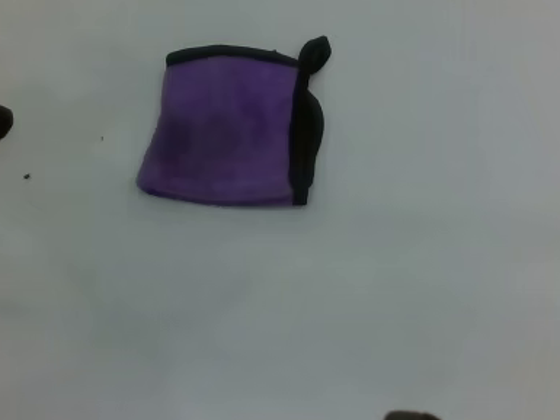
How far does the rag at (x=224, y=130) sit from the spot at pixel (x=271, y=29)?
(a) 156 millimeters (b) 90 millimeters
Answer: b
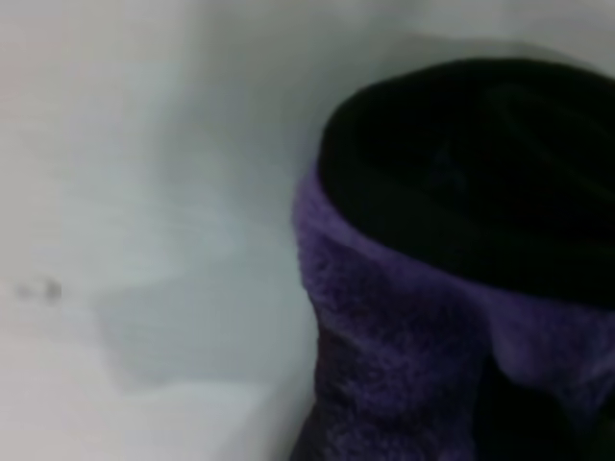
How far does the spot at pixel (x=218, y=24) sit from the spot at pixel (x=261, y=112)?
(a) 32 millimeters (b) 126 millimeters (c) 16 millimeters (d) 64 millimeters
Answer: c
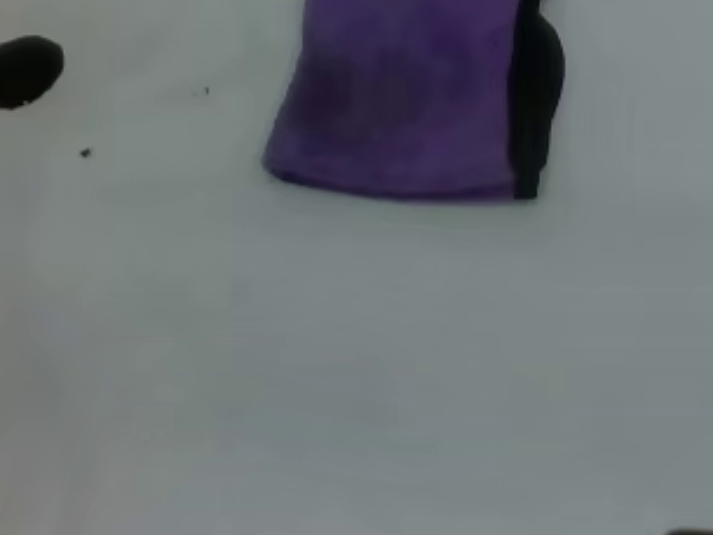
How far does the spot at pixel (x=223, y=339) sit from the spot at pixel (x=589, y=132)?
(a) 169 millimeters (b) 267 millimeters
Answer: a
